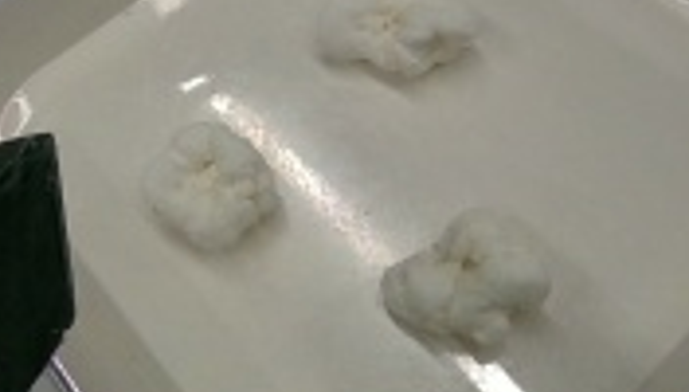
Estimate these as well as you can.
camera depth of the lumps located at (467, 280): 143 millimetres.
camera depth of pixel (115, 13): 195 millimetres.
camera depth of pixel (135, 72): 188 millimetres.
